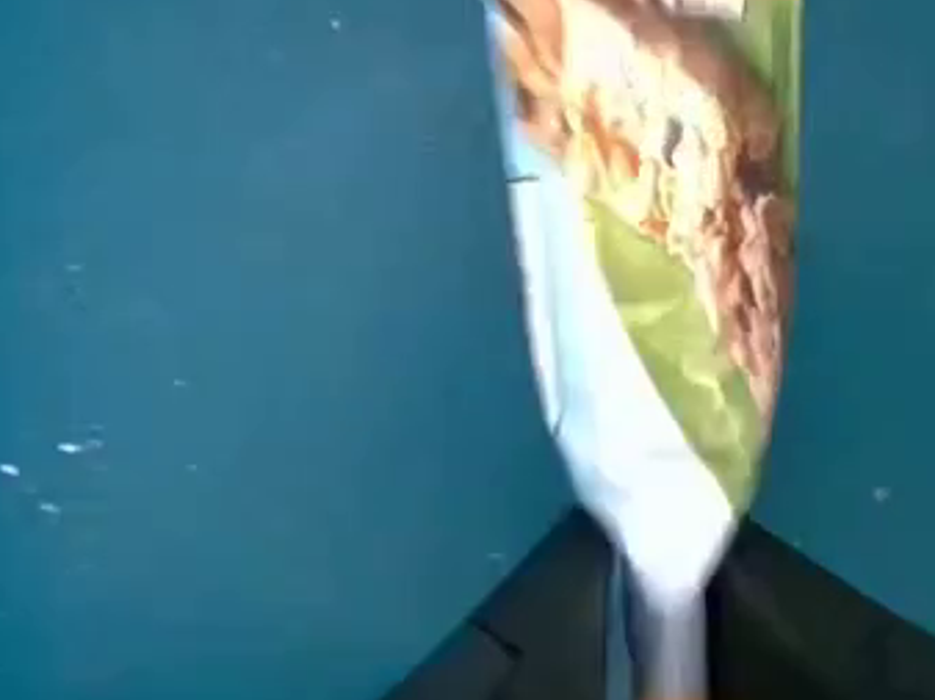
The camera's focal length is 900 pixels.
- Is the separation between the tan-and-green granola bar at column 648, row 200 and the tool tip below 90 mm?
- Yes.
